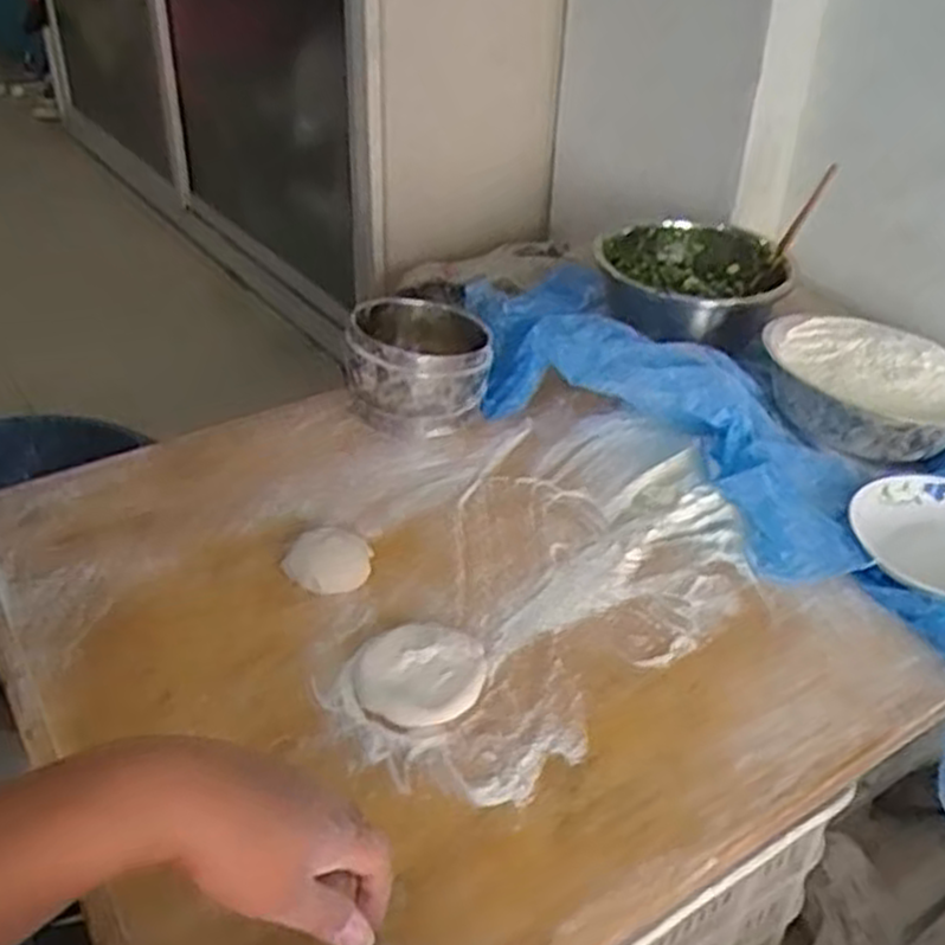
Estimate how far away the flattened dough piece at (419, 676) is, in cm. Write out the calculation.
Endpoints: (350, 676), (486, 676)
Physical span ≈ 10.8 cm
Apparent span = 486 − 350 = 136 px
Focal length ≈ 950 px
Distance from the camera = focal length × physical span / apparent span = 950 × 10.8 / 136 = 75.4 cm
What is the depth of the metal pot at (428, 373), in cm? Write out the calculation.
Endpoints: (345, 365), (492, 365)
Physical span ≈ 16.4 cm
Apparent span = 492 − 345 = 147 px
Distance from the camera = focal length × physical span / apparent span = 950 × 16.4 / 147 = 106.0 cm
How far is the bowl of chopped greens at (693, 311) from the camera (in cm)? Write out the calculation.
Endpoints: (593, 245), (789, 292)
Physical span ≈ 26.1 cm
Apparent span = √((789 − 593)² + (292 − 245)²) = 202 px
Distance from the camera = focal length × physical span / apparent span = 950 × 26.1 / 202 = 122.7 cm
